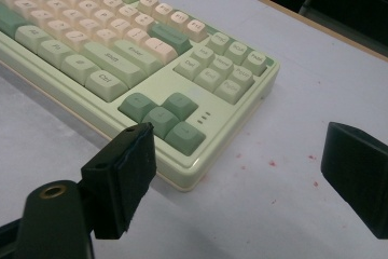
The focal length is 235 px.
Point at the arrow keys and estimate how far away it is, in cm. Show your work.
Position in the image: (162, 115)
Edge pixels: (149, 111), (169, 129)
Apparent size = sqrt((169 - 149)^2 + (129 - 111)^2) = 27 px
Physical size: about 1.7 cm
Distance = focal length * physical size / apparent size = 235 * 1.7 / 27 = 14.8 cm
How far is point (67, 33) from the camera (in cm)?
18.0
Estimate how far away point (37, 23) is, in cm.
18.1
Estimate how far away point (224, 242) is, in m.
0.14
